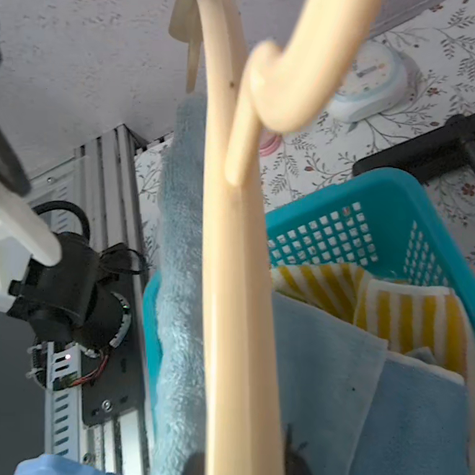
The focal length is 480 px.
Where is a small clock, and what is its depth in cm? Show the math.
Location: (372, 90)
Opposite edges: (357, 120), (396, 52)
Span in pixels = sqrt((396 - 357)**2 + (120 - 52)**2) = 78 px
True span ~ 9.4 cm
Distance = focal length * true span / span in pixels = 480 * 9.4 / 78 = 57.8 cm
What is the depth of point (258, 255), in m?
0.096
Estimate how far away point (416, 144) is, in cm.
50.4
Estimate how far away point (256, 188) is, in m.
0.105
